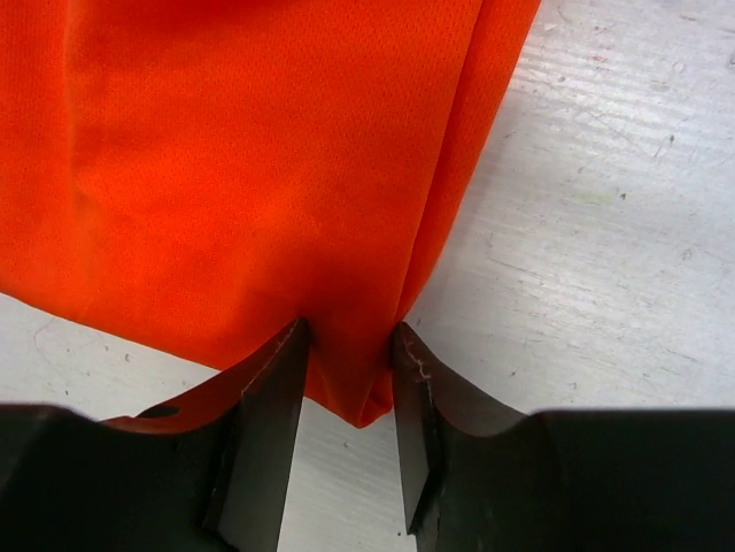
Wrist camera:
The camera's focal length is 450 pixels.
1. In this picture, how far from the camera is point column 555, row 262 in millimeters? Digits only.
132
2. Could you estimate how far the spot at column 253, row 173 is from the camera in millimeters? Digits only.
137
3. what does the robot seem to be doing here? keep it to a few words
gripping or folding a cloth
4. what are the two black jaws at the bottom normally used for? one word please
gripping
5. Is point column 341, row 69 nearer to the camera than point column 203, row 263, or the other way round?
point column 341, row 69
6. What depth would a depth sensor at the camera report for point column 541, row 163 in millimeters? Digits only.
125
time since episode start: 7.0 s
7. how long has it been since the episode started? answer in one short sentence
it's been 7.0 seconds since the episode started.
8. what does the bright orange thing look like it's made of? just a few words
thin woven or knit fabric
